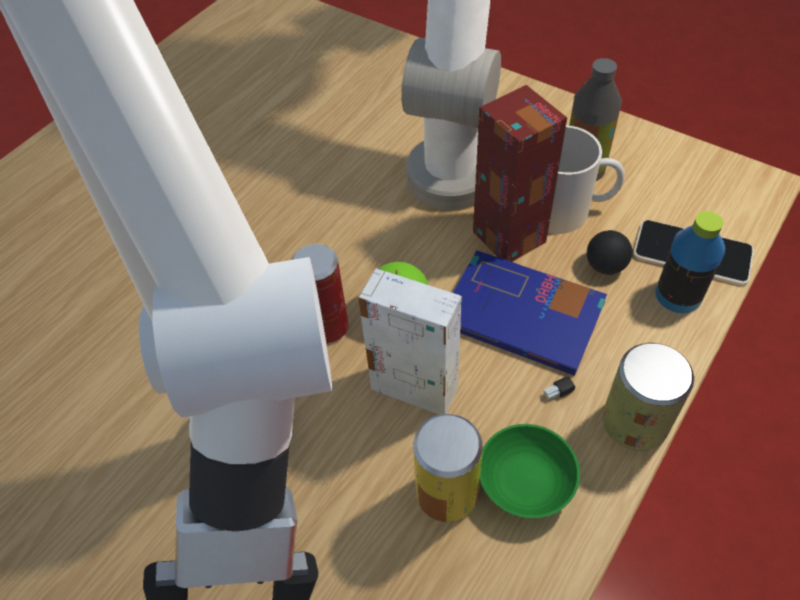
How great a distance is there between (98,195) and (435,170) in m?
0.584

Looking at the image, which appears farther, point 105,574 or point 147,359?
point 105,574

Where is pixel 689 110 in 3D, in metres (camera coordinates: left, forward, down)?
(-0.949, 2.514, -0.621)

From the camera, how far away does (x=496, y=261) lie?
0.991m

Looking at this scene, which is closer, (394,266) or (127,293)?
(394,266)

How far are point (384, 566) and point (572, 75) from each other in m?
2.225

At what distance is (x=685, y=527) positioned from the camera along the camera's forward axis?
5.569 feet

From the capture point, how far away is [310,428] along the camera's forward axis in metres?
0.876

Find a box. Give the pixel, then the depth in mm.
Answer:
(516, 171), 869 mm

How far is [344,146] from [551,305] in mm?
416

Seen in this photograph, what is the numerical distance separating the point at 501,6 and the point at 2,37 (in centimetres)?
190.4

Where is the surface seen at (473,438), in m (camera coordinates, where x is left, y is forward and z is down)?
(-0.070, 0.726, 0.131)

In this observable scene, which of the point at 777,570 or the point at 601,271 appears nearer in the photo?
the point at 601,271

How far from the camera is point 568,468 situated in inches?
32.09

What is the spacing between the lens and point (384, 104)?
120.8 cm

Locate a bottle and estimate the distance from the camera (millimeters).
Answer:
(691,264), 877 millimeters

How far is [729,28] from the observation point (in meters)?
2.767

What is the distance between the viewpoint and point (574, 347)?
0.908 metres

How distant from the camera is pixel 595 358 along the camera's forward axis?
0.915 m
